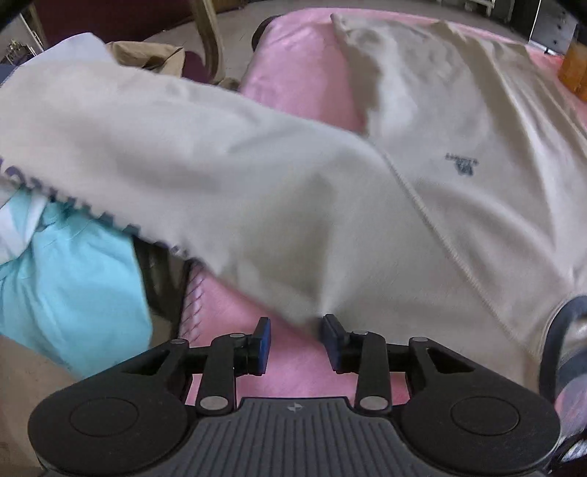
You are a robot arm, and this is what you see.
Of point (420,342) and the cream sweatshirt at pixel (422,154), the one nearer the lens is point (420,342).
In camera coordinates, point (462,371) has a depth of 0.072m.
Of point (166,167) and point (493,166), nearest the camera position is point (166,167).
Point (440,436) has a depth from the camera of 0.045m.
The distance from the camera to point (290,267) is 0.185m.
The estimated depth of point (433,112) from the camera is 0.221m.
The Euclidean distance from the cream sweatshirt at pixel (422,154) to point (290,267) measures 0.146m.
